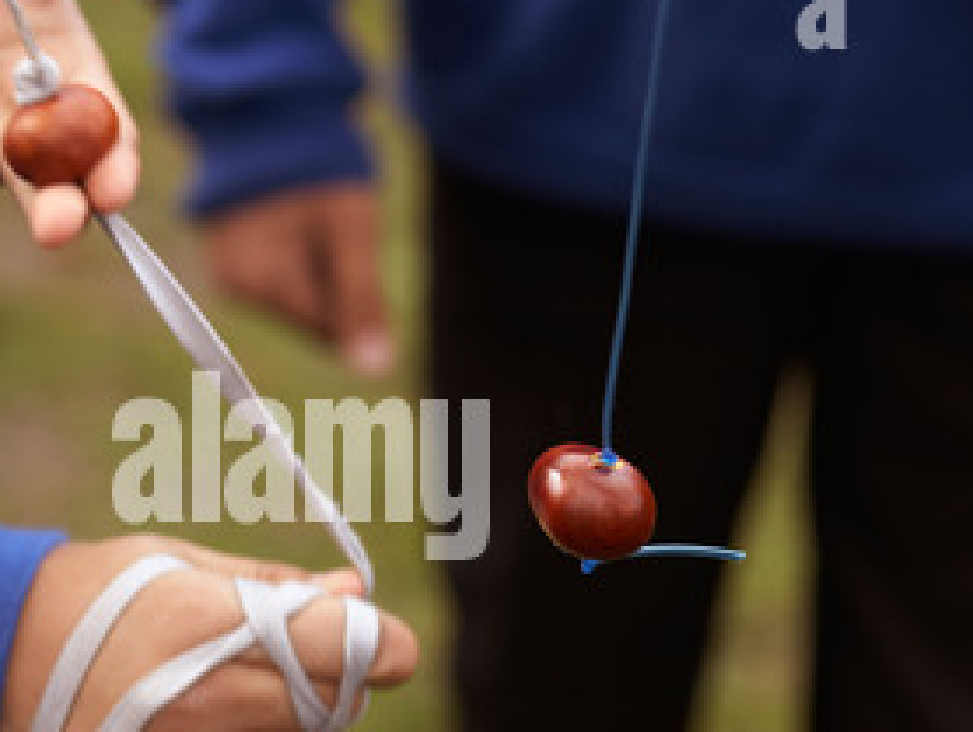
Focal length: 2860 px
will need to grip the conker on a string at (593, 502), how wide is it 0.031 meters.
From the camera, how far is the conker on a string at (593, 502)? 0.664 meters.
